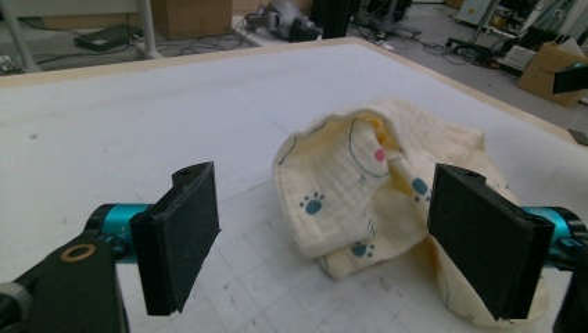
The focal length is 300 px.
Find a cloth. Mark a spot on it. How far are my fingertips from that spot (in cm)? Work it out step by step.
Where the fingertips would meet: pixel (319, 186), depth ≈ 11.4 cm
Cloth: pixel (354, 164), depth ≈ 17.7 cm
Ahead = object depth − fingertip depth = 17.7 − 11.4 = 6.3 cm
Right of the fingertips ≈ 2.6 cm
Down from the fingertips ≈ -0.9 cm
Straight-line distance = √(ahead² + right² + down²) = √(6.3² + 2.6² + (-0.9)²) = 6.9 cm
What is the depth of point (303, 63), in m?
0.456
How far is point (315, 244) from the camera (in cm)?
16.7
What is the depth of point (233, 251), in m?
0.188
